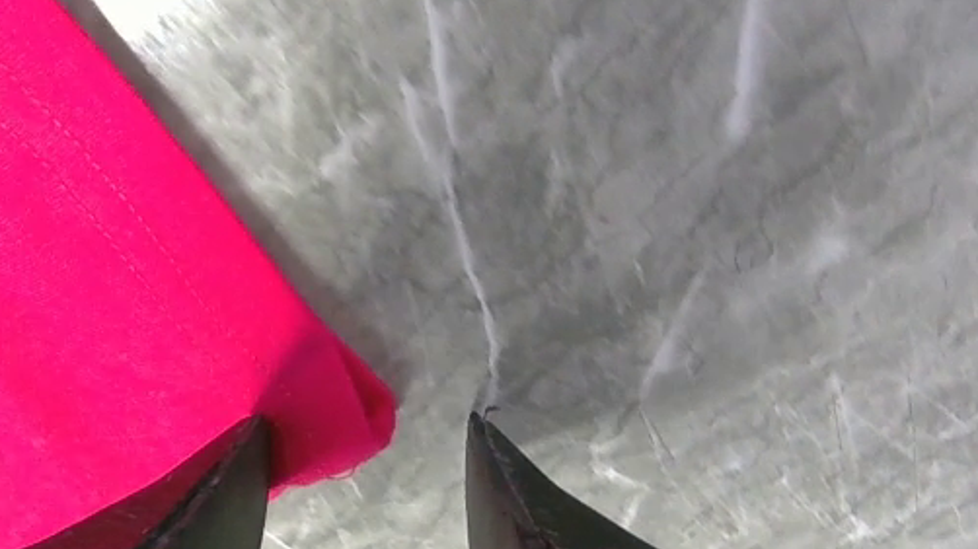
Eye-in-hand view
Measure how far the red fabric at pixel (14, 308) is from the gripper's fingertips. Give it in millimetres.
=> 68mm
